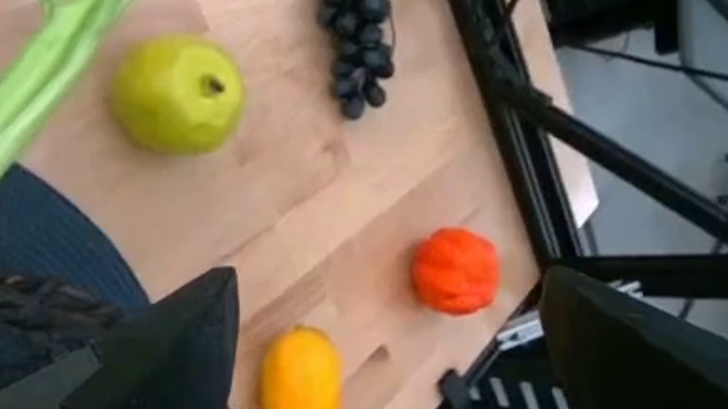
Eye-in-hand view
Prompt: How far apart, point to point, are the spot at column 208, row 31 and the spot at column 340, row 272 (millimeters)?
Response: about 207mm

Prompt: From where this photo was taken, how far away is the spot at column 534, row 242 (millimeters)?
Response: about 695mm

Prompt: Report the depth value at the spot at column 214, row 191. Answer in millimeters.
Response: about 408mm

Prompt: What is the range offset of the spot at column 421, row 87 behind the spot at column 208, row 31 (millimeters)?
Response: about 164mm

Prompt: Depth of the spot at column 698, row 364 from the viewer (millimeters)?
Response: about 71mm

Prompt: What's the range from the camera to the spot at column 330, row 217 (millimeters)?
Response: about 482mm

